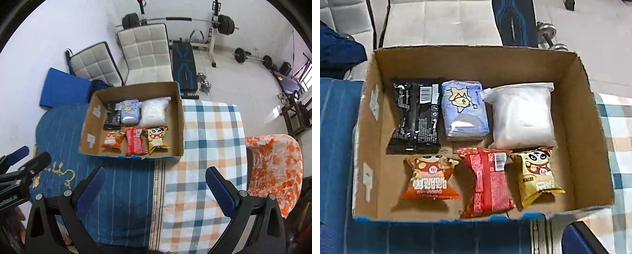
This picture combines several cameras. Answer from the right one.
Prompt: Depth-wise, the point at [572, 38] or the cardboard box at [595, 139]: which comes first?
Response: the cardboard box at [595, 139]

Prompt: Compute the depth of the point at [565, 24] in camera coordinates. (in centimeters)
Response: around 167.9 cm

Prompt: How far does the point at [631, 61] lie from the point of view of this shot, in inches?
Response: around 64.4 in

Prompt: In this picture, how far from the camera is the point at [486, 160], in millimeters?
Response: around 417 mm

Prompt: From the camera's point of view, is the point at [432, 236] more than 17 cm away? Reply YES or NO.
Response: YES

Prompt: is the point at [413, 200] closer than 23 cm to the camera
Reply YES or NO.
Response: NO

